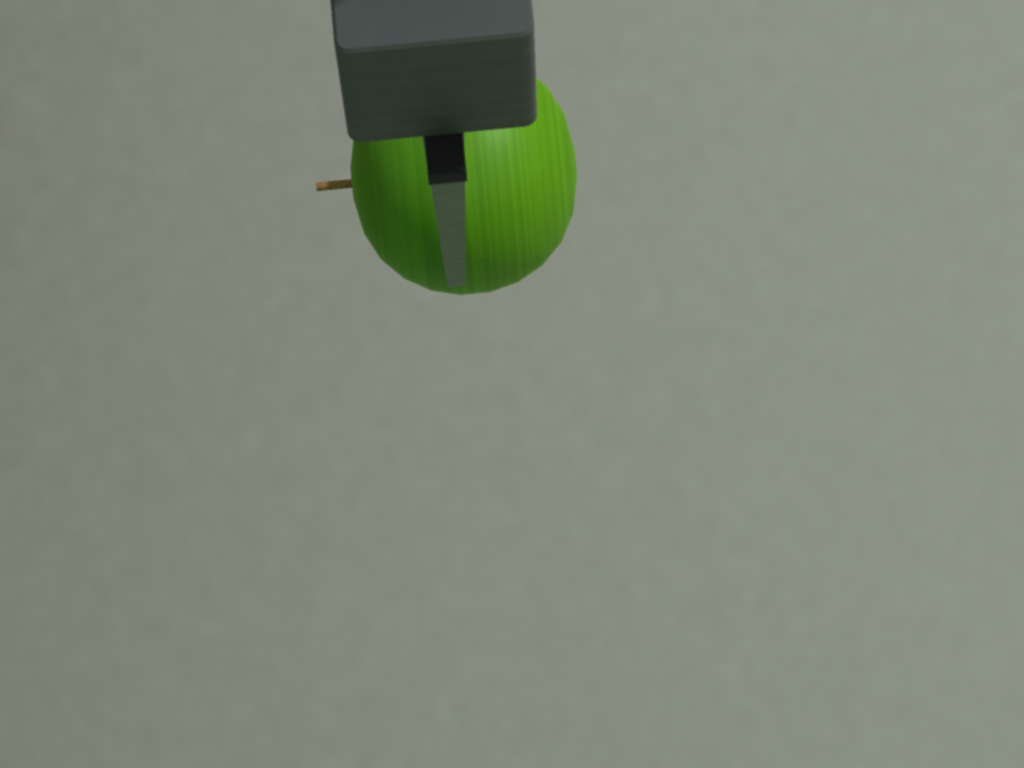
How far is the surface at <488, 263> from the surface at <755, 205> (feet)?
3.3ft
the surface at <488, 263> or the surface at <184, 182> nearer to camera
the surface at <488, 263>
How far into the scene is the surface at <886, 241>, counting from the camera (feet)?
6.1ft
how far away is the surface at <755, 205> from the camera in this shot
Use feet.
6.2ft
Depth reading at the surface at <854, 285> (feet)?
6.1ft
